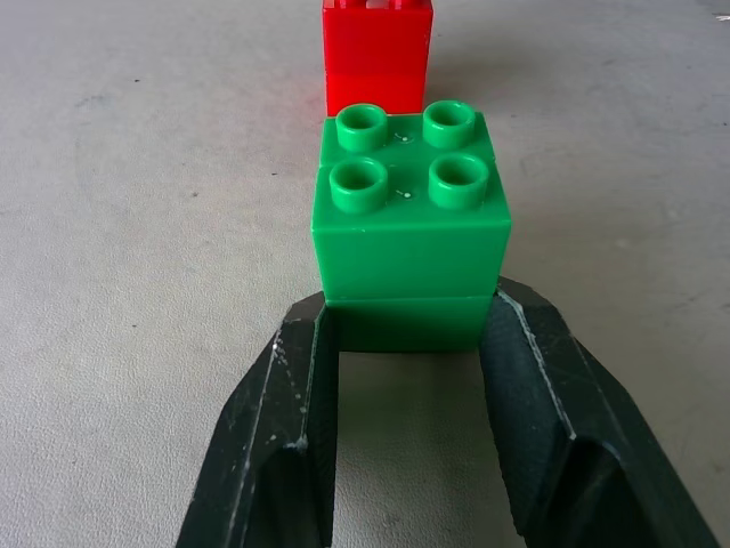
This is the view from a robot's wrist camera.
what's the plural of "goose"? geese
Estimate the camera's range to pixel (648,65). 18.1 centimetres
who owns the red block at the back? can't tell from the photo
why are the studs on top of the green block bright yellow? they aren't yellow, the studs are green like the rest of the block.
Which sits in front relative to the camera, pixel (210,224) or pixel (58,41)? pixel (210,224)
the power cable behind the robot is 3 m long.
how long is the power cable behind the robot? the power cable is 3 m long.
whats closer to the camera the red cube @ (376,58) or the green cube @ (411,234) the green cube
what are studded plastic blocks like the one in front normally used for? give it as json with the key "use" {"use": "building things in play"}
Distance between pixel (394,485) and pixel (335,83) please 11.8 centimetres
